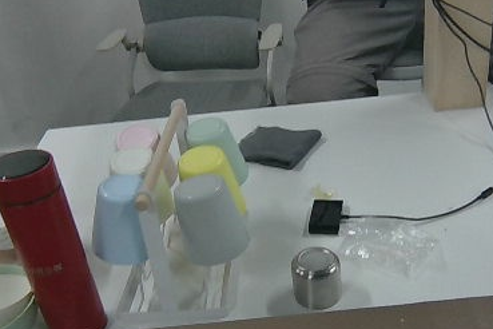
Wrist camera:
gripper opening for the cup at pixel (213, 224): 6.0 cm.
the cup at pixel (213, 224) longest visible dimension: 9.4 cm.
